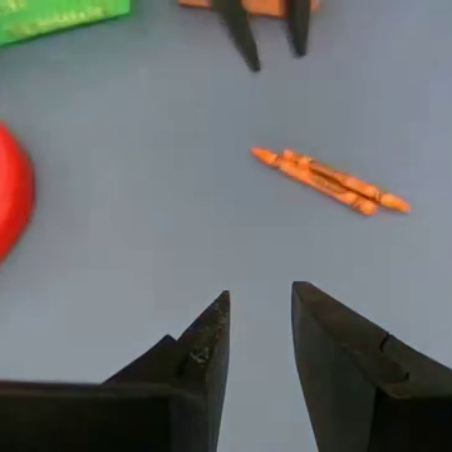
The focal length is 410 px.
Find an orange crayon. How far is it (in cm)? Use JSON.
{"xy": [324, 183], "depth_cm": 27.5}
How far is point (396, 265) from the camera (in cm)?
25.3
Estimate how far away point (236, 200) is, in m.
0.277
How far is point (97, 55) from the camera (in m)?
0.340
